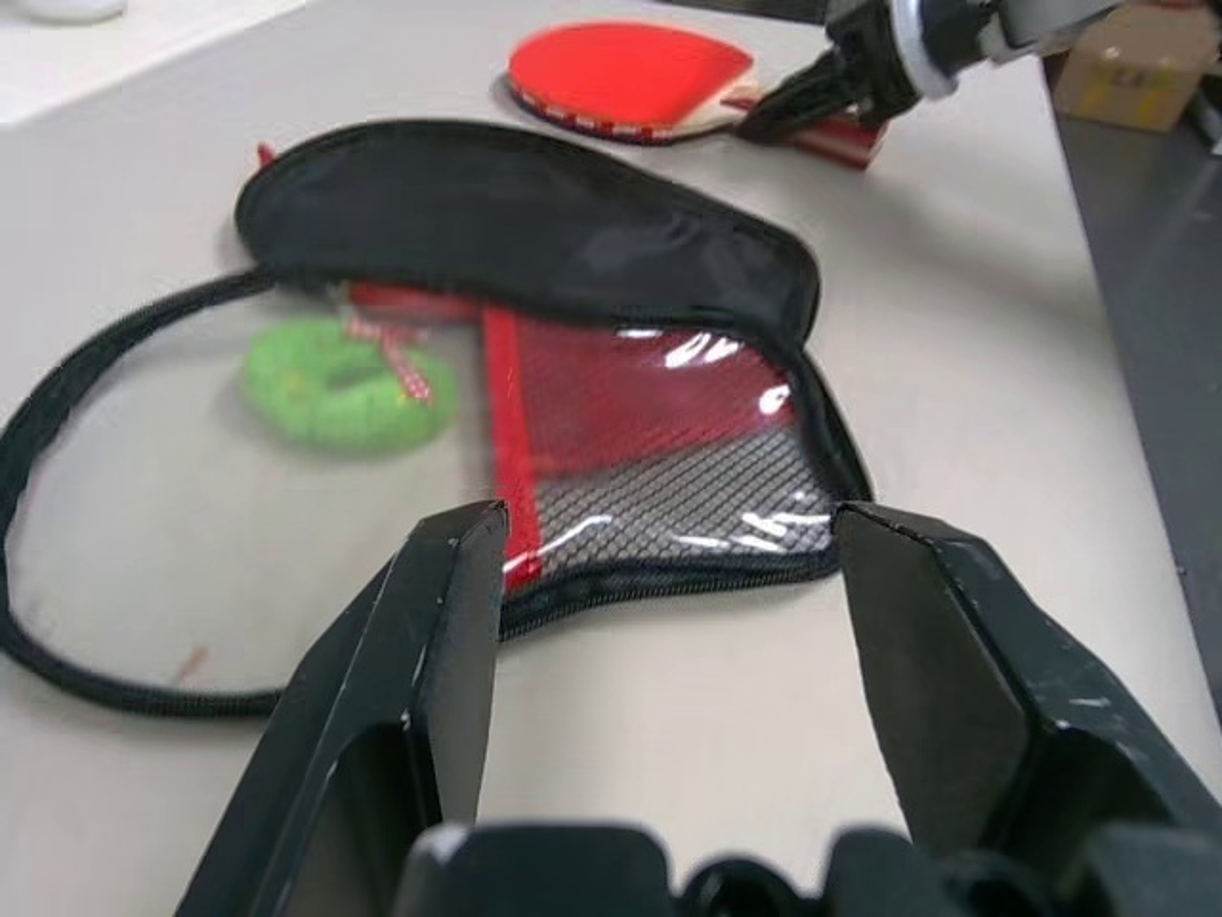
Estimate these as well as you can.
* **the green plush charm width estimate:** 71 mm.
